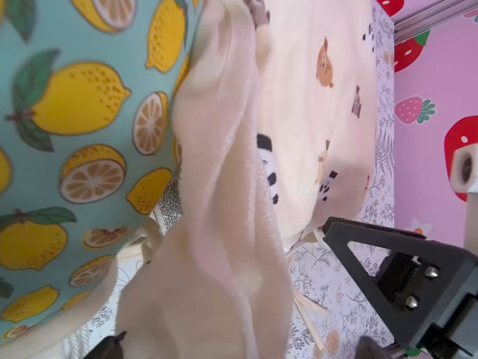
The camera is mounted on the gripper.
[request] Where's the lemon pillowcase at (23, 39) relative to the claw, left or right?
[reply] left
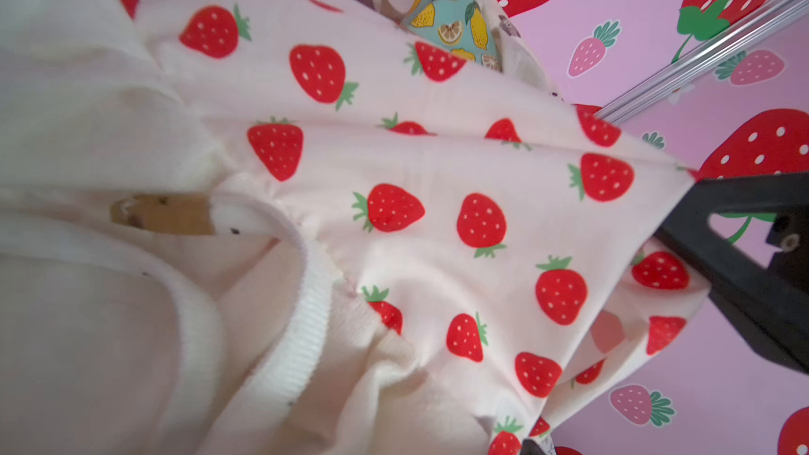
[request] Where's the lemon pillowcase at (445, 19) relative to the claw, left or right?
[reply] right
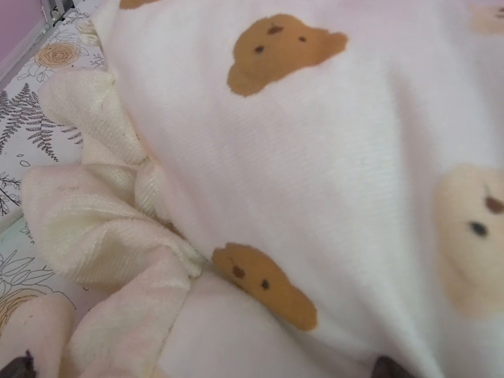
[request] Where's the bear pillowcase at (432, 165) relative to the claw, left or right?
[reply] right
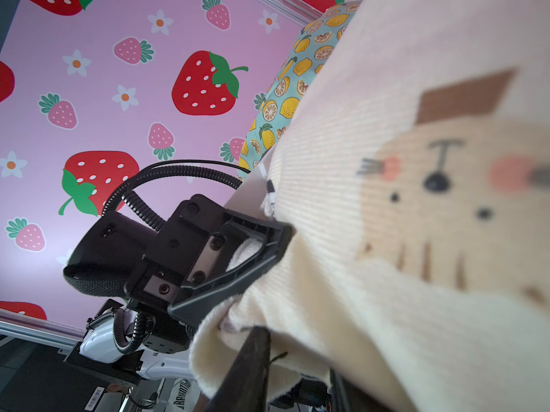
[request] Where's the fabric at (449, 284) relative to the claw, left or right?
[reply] right
